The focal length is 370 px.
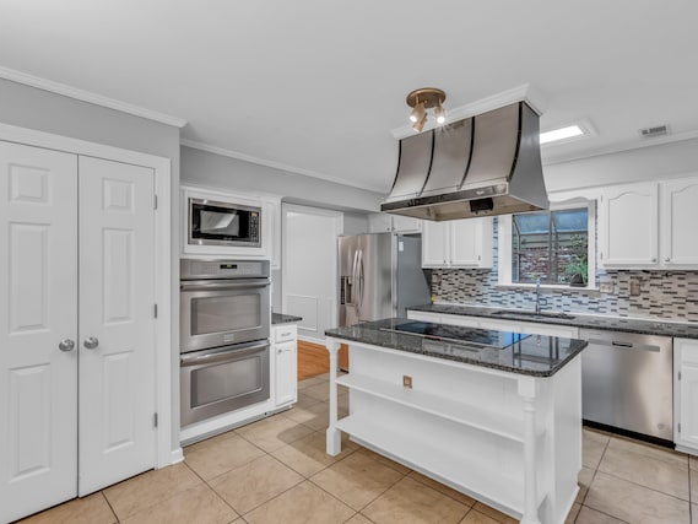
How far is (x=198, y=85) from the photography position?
227 cm

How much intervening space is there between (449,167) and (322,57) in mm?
1049

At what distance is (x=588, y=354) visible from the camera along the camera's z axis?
10.1ft

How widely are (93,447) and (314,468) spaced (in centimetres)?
140

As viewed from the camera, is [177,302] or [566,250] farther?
[566,250]

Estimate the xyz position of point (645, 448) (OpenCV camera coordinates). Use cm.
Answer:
(229, 144, 276)

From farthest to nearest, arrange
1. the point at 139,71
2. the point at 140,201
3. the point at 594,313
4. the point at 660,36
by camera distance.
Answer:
the point at 594,313, the point at 140,201, the point at 139,71, the point at 660,36

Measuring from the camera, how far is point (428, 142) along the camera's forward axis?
2.64 meters

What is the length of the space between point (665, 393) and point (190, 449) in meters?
3.67

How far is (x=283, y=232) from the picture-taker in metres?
4.66

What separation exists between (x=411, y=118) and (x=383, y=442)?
2.12 metres

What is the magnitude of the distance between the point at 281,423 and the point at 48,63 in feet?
9.81

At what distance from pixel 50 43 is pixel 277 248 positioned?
94.5 inches

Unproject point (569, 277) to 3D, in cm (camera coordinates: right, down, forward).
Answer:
(233, 17, 380)

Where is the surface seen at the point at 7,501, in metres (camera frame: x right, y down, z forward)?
(-1.86, 1.31, 2.11)

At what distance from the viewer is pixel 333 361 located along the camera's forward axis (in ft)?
9.23

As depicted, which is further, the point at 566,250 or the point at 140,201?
the point at 566,250

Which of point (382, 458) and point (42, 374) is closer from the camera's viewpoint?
point (42, 374)

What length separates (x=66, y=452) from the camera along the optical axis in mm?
2289

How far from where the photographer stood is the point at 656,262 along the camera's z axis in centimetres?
300

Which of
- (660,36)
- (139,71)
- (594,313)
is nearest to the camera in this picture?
(660,36)

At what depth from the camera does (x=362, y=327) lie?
2896 millimetres

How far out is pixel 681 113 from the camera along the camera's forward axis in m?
2.50
